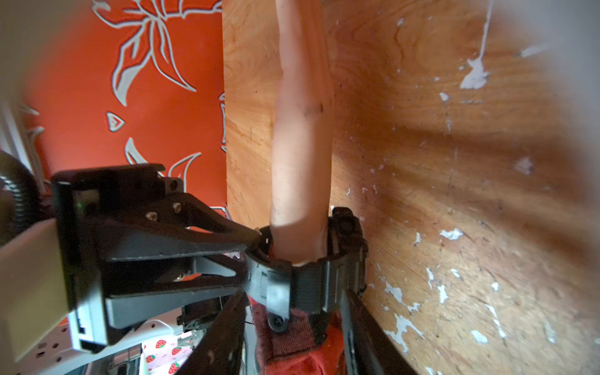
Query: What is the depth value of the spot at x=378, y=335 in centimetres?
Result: 6.8 cm.
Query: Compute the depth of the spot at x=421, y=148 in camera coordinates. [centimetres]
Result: 12.7 cm.
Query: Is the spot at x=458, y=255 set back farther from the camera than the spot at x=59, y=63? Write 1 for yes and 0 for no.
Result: 0
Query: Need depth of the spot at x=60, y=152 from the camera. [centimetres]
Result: 48.8 cm.
